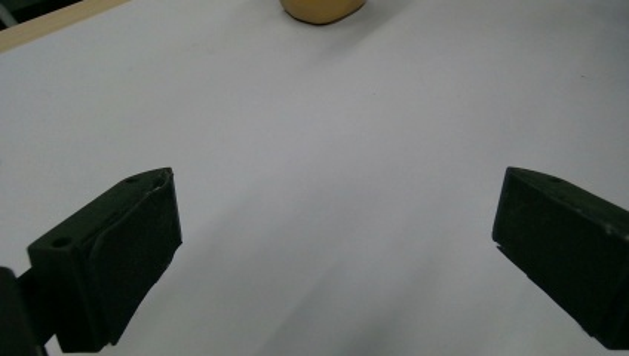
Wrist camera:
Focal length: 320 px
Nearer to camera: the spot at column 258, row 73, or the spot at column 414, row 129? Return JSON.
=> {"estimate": "spot at column 414, row 129"}
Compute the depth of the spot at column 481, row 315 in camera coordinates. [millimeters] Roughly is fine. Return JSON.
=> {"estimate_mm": 131}
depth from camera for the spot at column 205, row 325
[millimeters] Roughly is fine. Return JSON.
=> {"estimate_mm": 131}
